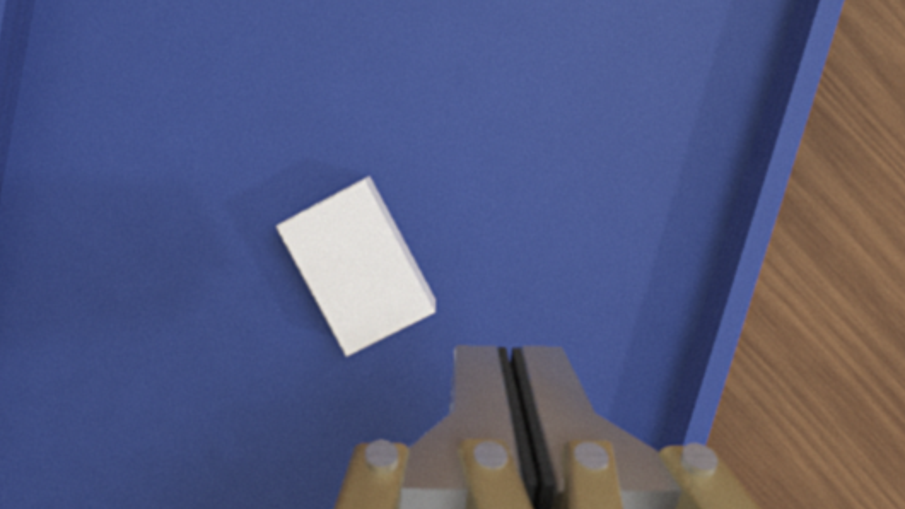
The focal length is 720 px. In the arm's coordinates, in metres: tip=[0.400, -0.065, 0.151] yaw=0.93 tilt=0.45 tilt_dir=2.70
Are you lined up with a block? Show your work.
Block: at (357, 267)
Spot straight below the gripper: (484, 306)
Offset right in the picture ≈ -0.033 m
Offset up in the picture ≈ 0.012 m
Picture right, in the arm's axes = (cos(yaw), sin(yaw)) = (cos(0.93), sin(0.93)) = (0.598, 0.802)
Picture up, in the arm's axes = (-sin(yaw), cos(yaw)) = (-0.802, 0.598)
Move = offset right · picture right + offset up · picture up = -0.033 · (0.598, 0.802) + 0.012 · (-0.802, 0.598) = (-0.029, -0.019) m
New position = tip + move = (0.400, -0.065) + (-0.029, -0.019) = (0.371, -0.084) m
Length of the move = √((-0.029)² + (-0.019)²) = 0.035 m
Lined up (within 0.02 m)? 0.035 ≥ 0.02, so no
